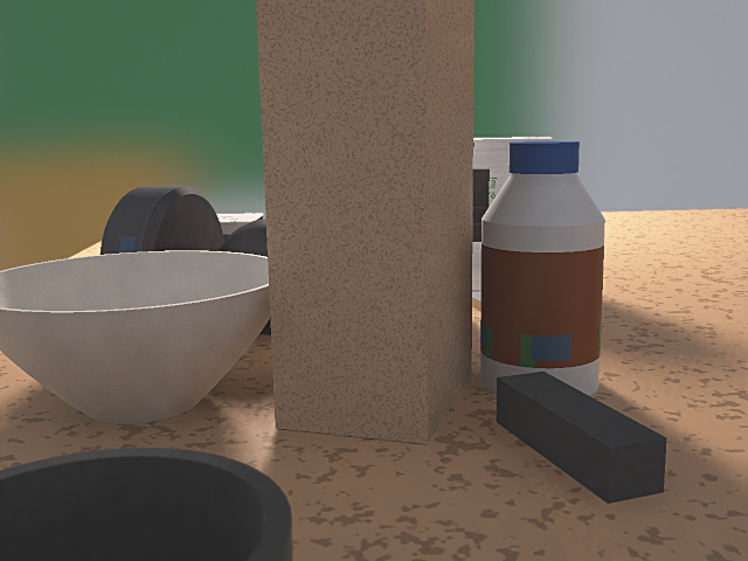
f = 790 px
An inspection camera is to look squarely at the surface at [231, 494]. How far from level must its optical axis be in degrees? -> 1
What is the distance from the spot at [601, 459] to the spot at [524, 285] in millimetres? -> 100
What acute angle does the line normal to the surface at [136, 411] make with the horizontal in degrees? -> 45
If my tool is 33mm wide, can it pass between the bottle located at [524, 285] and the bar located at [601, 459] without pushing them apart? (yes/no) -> no
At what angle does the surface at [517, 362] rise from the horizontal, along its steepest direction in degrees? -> 89
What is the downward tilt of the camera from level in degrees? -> 11
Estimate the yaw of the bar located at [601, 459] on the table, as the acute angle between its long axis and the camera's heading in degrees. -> 19
